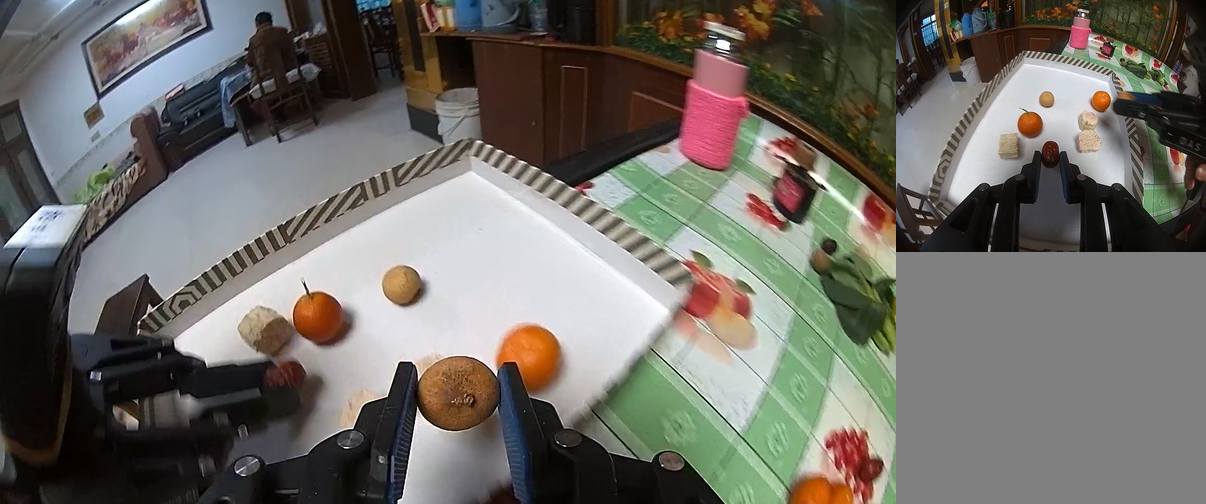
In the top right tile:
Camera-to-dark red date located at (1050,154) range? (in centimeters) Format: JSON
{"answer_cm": 11.6}
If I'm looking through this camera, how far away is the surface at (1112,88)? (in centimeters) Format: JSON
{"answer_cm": 22.9}
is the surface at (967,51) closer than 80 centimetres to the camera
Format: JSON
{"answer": false}
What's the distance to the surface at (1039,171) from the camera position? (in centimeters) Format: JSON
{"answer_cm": 9.9}
